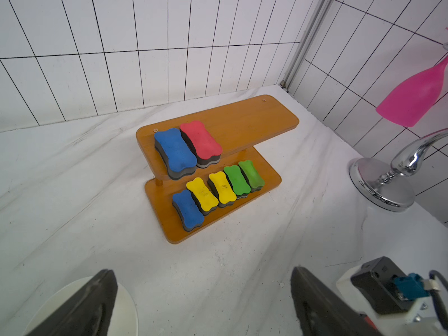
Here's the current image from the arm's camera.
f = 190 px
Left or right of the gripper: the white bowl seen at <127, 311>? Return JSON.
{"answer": "left"}

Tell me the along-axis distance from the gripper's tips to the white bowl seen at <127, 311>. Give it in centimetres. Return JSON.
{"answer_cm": 7.0}

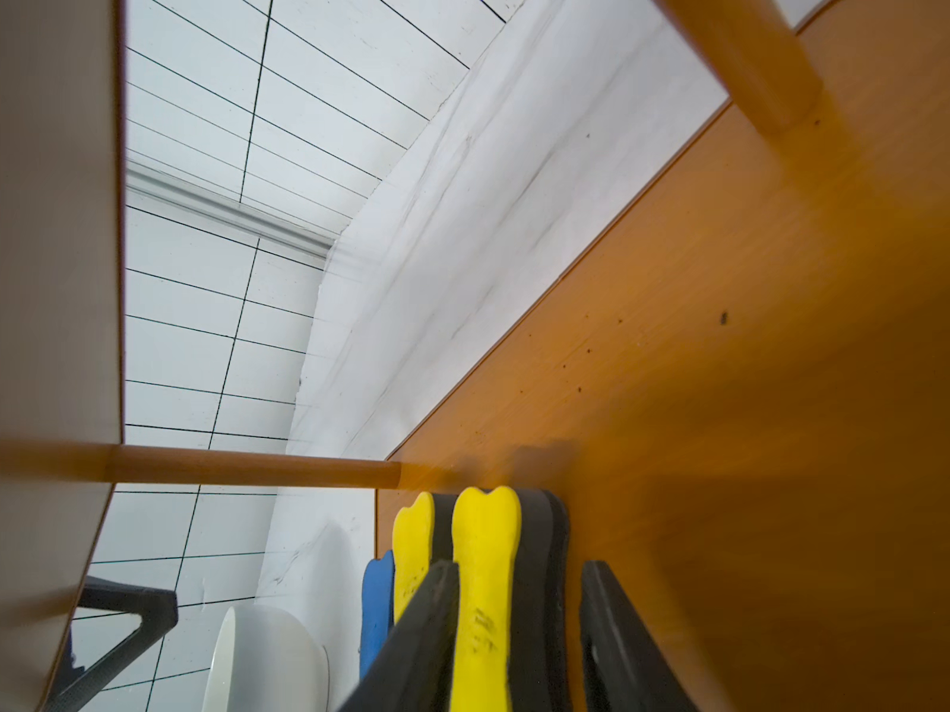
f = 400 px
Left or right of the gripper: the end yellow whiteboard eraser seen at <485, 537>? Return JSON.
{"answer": "left"}

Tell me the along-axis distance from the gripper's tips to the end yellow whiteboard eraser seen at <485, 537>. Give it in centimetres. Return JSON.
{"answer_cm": 2.6}

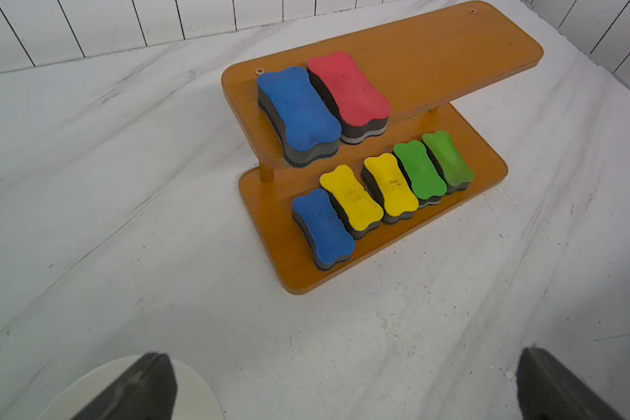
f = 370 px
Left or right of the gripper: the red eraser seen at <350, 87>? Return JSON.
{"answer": "right"}

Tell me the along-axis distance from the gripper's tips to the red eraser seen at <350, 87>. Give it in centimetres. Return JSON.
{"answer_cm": 18.7}

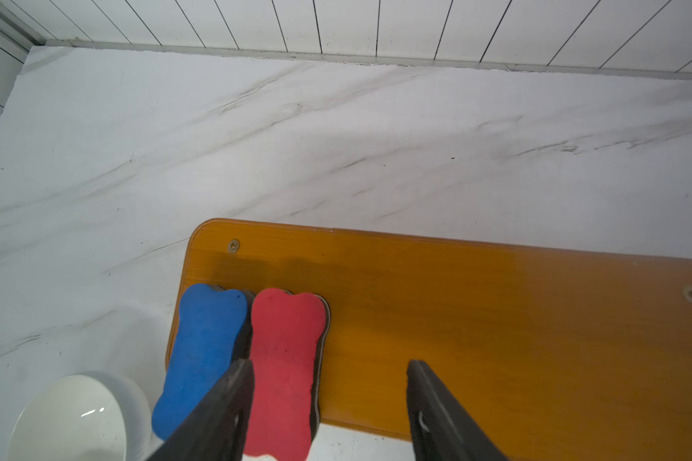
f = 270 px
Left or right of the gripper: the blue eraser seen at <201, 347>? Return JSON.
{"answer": "left"}

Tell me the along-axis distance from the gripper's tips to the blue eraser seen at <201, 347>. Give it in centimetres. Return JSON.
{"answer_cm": 3.2}

